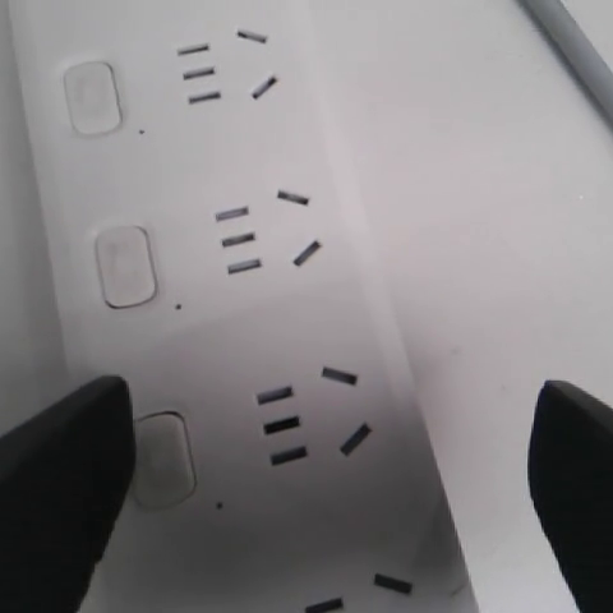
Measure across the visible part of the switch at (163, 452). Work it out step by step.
True span ≈ 1.9 cm
Edges: (163, 413), (163, 508)
Span in pixels = 508 − 413 = 95 px
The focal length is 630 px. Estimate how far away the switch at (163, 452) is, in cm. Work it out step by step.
Distance from the camera = focal length × true span / span in pixels = 630 × 1.9 / 95 = 12.6 cm
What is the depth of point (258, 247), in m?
0.147
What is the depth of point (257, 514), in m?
0.131
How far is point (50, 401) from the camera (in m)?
0.158
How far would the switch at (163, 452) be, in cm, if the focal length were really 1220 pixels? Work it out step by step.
Distance from the camera = focal length × true span / span in pixels = 1220 × 1.9 / 95 = 24.4 cm
